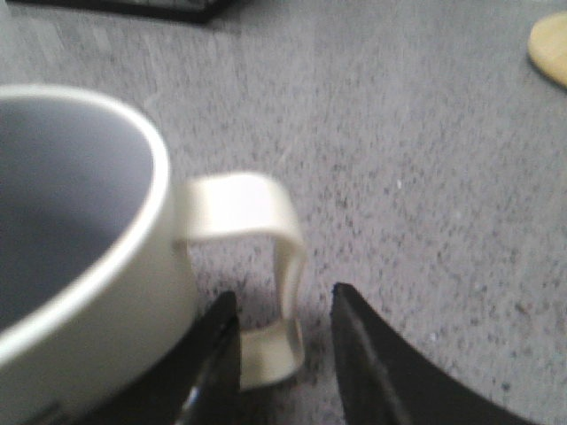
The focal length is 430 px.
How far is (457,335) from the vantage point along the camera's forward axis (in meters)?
0.14

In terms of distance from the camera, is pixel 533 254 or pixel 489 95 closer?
pixel 533 254

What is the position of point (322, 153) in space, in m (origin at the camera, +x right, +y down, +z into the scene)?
(0.017, -0.025, 0.214)

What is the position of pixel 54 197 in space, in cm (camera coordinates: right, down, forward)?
(-4.9, -0.1, 9.3)

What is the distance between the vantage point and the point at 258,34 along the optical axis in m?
0.32

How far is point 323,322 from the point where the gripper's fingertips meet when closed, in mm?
29

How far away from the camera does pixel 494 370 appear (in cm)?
13.2

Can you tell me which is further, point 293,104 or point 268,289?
point 293,104

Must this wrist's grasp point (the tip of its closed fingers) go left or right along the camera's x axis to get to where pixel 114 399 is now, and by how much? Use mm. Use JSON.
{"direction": "left", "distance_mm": 28}

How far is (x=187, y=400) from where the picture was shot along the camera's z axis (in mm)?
67

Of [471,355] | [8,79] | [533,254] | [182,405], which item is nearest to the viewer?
[182,405]

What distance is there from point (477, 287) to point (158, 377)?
4.75 inches

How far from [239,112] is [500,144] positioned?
0.14 metres

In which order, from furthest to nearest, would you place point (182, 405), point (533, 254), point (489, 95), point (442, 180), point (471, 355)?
point (489, 95) > point (442, 180) > point (533, 254) > point (471, 355) > point (182, 405)

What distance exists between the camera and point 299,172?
204 millimetres

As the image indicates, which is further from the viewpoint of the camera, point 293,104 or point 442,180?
point 293,104

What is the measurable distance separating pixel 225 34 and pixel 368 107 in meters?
0.14

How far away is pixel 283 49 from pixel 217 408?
264 mm

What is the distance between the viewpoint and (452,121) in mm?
230

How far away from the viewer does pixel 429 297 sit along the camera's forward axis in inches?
6.00

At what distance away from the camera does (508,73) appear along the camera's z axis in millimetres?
263

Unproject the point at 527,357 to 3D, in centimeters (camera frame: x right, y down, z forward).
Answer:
(7.4, 4.7, 13.5)

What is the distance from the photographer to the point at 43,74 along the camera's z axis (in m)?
0.29

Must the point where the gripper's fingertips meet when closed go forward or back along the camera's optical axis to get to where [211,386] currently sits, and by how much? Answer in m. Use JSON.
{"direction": "back", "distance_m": 0.044}

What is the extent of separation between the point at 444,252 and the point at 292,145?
0.09m

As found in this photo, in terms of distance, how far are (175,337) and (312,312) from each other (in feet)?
0.25

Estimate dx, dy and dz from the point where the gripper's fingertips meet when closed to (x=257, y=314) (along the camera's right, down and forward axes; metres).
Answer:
(-0.010, 0.005, 0.025)
